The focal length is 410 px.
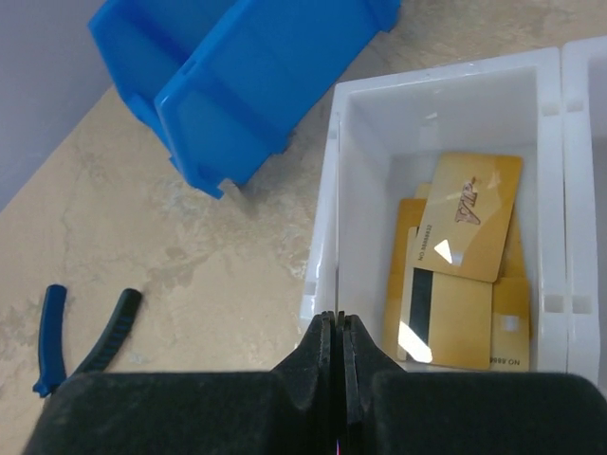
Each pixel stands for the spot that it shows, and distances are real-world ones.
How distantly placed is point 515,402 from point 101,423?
32mm

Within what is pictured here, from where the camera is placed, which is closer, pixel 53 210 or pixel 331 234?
pixel 331 234

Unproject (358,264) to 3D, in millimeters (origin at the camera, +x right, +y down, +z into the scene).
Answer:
(33, 23, 245)

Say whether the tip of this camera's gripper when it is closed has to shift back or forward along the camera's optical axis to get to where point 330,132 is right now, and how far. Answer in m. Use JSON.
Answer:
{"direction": "forward", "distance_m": 0.093}

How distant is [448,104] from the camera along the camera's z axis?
22.9 centimetres

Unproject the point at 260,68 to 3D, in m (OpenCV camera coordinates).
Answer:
(-0.030, -0.112, 0.296)

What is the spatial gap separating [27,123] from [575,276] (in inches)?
24.12

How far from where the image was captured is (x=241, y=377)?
3.5 cm

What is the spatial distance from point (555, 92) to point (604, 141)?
0.263 ft

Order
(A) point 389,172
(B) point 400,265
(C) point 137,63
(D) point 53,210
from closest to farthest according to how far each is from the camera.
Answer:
(B) point 400,265 → (A) point 389,172 → (C) point 137,63 → (D) point 53,210

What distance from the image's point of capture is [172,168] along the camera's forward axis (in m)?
0.43

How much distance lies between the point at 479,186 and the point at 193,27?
0.29 metres

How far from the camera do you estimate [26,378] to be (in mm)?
436

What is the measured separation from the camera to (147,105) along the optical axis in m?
0.38

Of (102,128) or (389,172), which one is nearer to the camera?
(389,172)

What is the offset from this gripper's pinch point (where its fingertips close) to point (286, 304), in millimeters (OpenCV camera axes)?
(-24, 20, 165)

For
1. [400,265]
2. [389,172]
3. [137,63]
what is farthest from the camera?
[137,63]

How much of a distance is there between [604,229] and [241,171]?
0.26m

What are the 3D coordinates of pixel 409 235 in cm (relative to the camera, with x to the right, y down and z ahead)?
(7.1, 0.5, 27.0)

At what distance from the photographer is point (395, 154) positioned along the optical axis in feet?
0.96

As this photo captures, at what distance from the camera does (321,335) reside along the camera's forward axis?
4.47 inches

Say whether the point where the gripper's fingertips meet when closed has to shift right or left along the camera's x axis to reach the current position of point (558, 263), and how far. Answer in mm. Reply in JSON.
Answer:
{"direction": "right", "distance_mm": 92}

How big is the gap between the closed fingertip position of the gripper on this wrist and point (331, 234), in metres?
0.08

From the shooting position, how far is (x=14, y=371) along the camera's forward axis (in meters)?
0.45

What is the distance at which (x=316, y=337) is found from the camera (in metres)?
0.11
